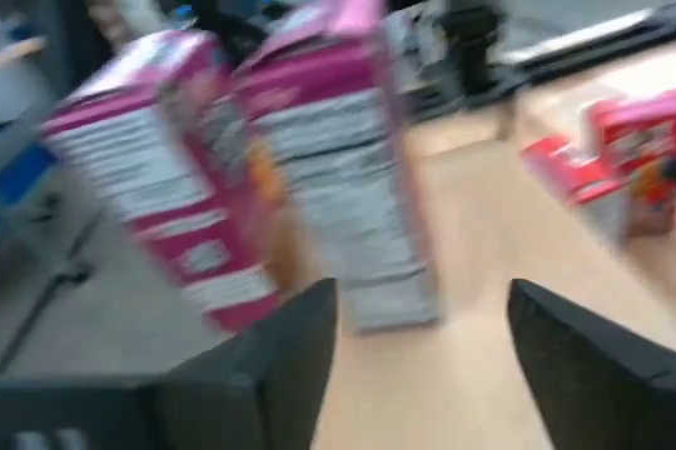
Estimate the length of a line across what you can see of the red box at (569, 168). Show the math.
True size ≈ 8.1 cm
Opposite edges: (538, 141), (625, 216)
Size in the image = √((625 - 538)² + (216 - 141)²) = 115 px
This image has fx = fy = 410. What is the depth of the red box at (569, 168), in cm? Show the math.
Distance = focal length · true size / size in the image = 410 · 8.1 / 115 = 28.9 cm
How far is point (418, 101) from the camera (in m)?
0.690
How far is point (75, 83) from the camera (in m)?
0.559
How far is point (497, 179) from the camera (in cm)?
24.8
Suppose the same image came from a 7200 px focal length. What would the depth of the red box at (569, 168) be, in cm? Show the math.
Distance = focal length · true size / size in the image = 7200 · 8.1 / 115 = 507.1 cm
